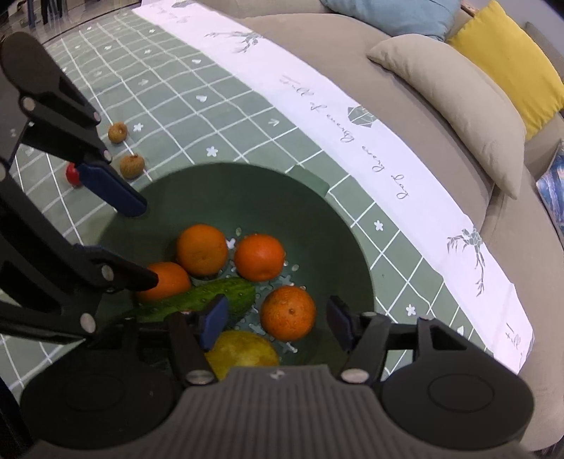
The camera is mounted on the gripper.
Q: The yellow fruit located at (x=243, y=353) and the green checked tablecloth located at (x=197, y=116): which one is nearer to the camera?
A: the yellow fruit
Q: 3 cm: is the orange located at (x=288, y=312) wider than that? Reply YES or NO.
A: YES
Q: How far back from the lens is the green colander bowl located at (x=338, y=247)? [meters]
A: around 0.202 m
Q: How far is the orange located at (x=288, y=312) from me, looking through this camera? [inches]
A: around 7.9 in
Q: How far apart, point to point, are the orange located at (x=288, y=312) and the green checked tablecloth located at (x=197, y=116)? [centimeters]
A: around 26.0 cm
